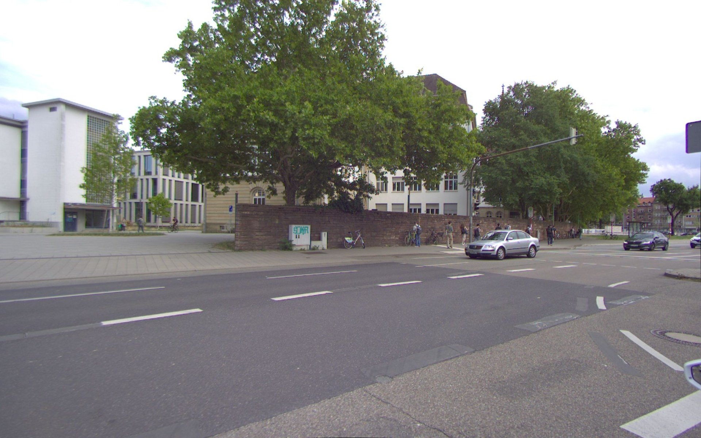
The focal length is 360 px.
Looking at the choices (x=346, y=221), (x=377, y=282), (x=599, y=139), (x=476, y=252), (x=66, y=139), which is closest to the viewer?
(x=377, y=282)

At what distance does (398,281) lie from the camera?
877 cm

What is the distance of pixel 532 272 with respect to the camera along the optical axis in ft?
35.1

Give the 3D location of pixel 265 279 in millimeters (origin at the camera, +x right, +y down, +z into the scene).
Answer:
(-2216, 1410, 9125)

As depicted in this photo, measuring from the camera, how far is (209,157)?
23.3 meters

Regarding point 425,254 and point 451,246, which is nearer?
point 425,254

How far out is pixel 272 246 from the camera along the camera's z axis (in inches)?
729

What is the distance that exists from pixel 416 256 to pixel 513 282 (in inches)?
291

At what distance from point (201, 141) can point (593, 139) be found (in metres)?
38.3

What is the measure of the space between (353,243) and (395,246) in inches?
101

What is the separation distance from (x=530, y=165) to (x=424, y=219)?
50.2 ft

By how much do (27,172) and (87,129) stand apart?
283 inches

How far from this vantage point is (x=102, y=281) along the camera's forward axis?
28.5 feet

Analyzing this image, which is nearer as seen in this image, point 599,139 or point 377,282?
point 377,282

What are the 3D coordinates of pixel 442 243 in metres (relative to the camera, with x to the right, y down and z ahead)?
(6.23, 1.45, 25.09)

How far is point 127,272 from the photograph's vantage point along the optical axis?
10.6m

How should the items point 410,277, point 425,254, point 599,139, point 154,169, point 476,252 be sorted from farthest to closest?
point 154,169, point 599,139, point 476,252, point 425,254, point 410,277

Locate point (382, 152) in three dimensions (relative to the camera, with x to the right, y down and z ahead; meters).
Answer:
(1.33, -3.01, 16.29)

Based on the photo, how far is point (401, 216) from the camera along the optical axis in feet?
83.6

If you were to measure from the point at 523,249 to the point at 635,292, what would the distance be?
11.4 m

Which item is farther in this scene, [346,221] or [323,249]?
[346,221]

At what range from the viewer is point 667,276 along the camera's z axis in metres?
10.0

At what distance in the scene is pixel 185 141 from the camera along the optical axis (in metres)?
20.3
